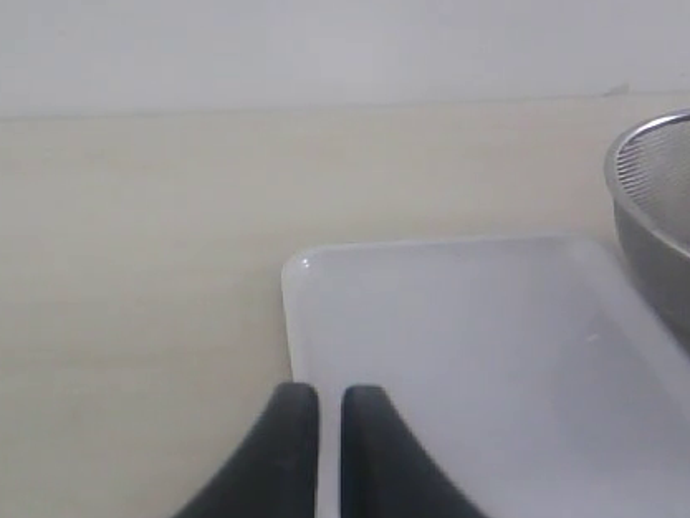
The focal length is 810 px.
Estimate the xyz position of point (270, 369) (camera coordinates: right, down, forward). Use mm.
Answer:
(-37, 54, 400)

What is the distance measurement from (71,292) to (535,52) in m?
0.423

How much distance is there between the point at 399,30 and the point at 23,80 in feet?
0.963

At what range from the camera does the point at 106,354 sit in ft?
1.339

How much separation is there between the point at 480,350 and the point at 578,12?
1.201 feet

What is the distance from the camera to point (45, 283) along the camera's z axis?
45.9 centimetres

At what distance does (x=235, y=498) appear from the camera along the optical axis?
8.3cm

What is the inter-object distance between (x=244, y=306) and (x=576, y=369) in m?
0.175

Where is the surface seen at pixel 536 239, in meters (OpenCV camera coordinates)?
(0.118, -0.012, 0.501)

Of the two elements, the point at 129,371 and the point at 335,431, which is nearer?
the point at 335,431

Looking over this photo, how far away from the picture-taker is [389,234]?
0.506 metres

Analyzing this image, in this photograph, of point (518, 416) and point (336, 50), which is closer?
point (518, 416)

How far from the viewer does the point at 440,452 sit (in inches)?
13.95

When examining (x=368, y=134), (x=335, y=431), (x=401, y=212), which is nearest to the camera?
(x=335, y=431)

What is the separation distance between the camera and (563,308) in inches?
17.44

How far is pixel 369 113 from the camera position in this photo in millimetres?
666

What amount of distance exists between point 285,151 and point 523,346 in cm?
26.3

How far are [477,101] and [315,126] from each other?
0.145 metres

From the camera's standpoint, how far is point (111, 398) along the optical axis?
0.382 m

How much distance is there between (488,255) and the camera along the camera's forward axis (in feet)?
1.592

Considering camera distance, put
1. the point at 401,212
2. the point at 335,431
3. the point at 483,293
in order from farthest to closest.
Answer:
the point at 401,212 → the point at 483,293 → the point at 335,431

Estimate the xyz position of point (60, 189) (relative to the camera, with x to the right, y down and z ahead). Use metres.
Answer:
(-0.192, -0.047, 0.551)

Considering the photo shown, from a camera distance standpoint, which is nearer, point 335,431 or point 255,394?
point 335,431
